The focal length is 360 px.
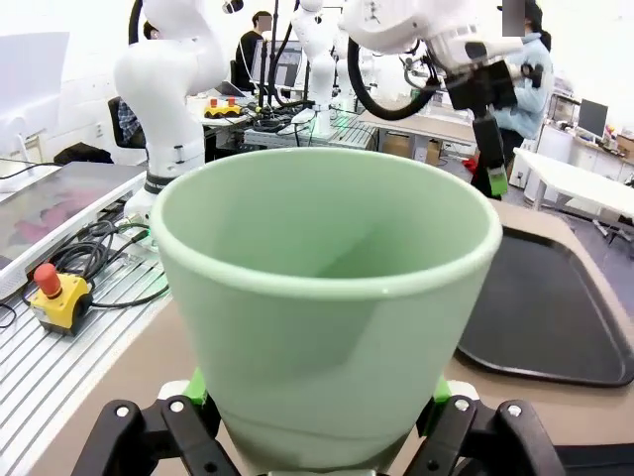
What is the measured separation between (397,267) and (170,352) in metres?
0.250

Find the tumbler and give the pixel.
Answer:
[322,298]

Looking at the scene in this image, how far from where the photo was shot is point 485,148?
15.22 inches

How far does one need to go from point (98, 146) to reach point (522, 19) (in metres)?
3.166

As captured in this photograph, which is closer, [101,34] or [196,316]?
[196,316]

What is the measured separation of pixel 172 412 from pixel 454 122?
2.090 meters

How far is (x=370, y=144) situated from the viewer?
5.711 feet

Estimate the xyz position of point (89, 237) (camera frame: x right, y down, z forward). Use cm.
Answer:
(-46.4, -1.8, 62.2)

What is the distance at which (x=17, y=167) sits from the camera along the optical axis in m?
0.771

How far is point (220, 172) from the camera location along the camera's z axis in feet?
0.333

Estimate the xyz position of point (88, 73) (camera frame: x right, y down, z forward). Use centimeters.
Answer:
(-180.9, -135.9, 216.4)

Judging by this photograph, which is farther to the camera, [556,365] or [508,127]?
[508,127]

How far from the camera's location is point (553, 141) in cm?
300.8

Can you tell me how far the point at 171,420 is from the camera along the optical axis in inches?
3.26

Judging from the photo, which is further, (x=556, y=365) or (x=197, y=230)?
(x=556, y=365)

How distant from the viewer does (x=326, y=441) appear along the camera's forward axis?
7.7cm

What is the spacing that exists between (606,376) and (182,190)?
1.418 ft

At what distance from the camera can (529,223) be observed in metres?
0.632
